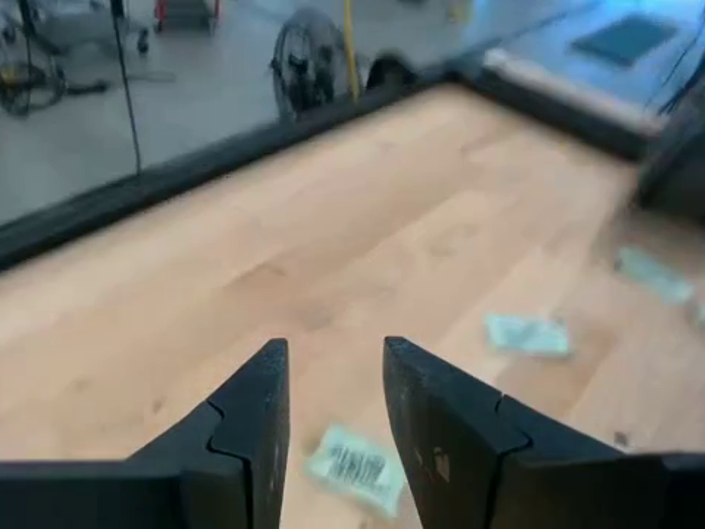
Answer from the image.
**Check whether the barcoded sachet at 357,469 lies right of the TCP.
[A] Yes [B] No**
[A] Yes

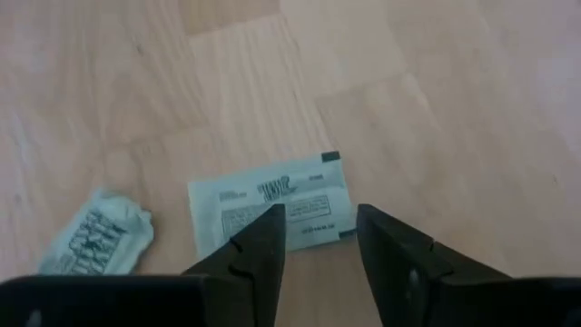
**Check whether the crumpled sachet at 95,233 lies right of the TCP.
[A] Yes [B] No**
[B] No

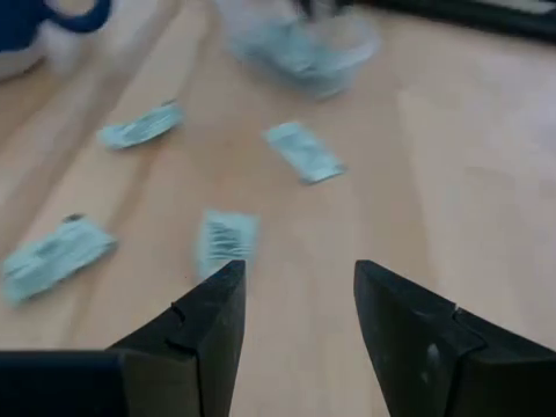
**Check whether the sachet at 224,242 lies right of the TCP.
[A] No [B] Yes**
[A] No

